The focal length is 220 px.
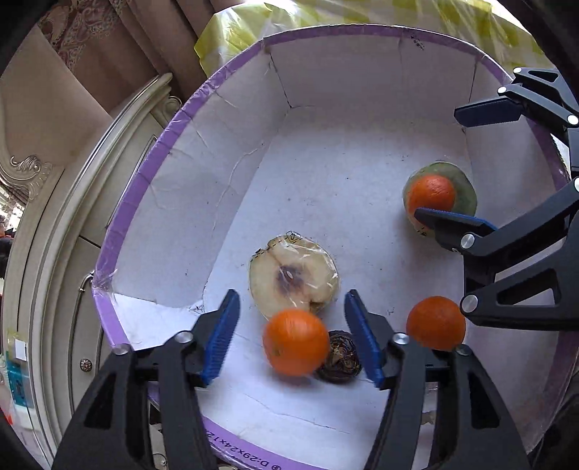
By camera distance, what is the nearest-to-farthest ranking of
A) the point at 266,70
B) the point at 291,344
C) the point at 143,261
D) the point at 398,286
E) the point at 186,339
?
the point at 186,339, the point at 291,344, the point at 143,261, the point at 398,286, the point at 266,70

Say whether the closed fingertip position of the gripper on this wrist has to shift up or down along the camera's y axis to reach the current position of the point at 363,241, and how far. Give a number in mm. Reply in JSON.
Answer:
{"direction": "up", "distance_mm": 34}

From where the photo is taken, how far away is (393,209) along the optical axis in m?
0.18

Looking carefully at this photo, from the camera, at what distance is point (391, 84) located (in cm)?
19.5

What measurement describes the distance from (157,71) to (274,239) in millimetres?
528

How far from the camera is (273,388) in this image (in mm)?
108

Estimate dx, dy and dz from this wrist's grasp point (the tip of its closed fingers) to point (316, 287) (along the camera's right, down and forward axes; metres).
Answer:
(0.017, -0.004, 0.013)

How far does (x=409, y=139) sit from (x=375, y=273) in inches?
6.18

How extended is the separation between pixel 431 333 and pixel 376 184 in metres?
0.14

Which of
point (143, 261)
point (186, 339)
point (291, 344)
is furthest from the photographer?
point (143, 261)

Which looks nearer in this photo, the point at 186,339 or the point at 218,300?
the point at 186,339

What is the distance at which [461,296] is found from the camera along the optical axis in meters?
0.14

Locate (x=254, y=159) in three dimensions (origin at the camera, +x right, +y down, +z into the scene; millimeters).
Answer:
(-42, -92, 239)

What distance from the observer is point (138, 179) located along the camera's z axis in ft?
0.41

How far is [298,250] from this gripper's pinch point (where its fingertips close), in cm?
4.2

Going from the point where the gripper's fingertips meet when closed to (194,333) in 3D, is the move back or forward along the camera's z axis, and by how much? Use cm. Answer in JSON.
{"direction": "back", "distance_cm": 5.3}

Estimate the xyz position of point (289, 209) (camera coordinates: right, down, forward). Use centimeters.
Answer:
(-0.1, -3.0, 21.3)

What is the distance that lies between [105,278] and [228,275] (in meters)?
0.12

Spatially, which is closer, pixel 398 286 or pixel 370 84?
pixel 398 286

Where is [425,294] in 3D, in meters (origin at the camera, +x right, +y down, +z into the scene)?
(0.106, 0.042, 0.149)

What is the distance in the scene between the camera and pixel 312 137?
243 millimetres

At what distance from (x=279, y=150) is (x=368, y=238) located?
14.7 centimetres

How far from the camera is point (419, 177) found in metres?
0.14

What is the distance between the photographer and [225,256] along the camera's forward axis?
21.4 centimetres

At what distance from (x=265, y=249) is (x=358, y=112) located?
0.21 m

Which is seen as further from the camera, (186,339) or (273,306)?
(273,306)

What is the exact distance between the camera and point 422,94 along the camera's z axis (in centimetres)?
18.6
